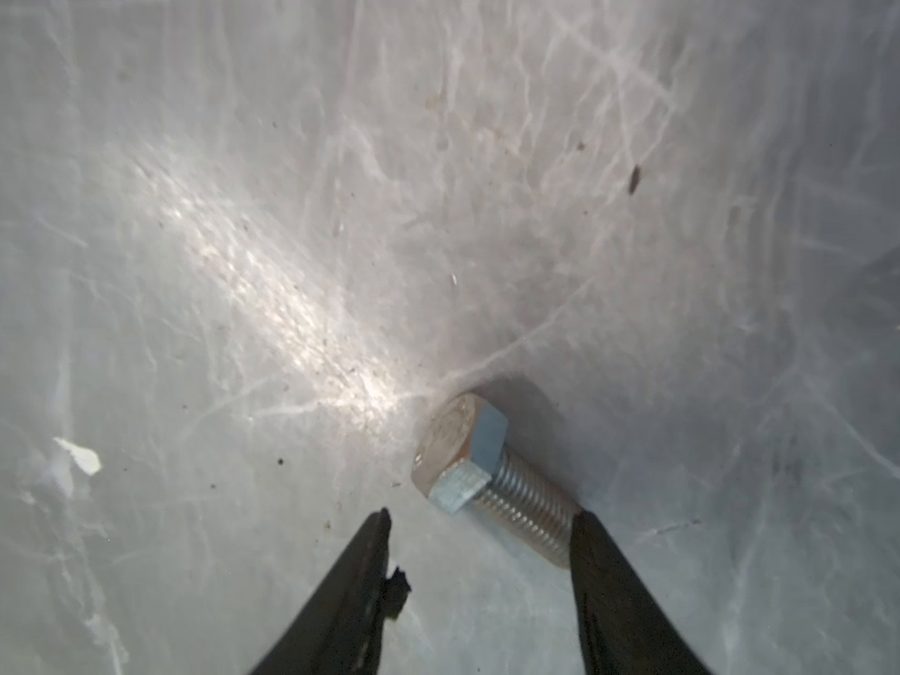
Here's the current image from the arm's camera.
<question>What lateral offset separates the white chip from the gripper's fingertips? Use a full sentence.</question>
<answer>Centering the tool tip on the white chip calls for a sideways translation of 11.2 cm left.</answer>
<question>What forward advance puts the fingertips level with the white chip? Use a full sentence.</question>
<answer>The approach depth from the fingertips to the white chip is about 2.4 cm.</answer>
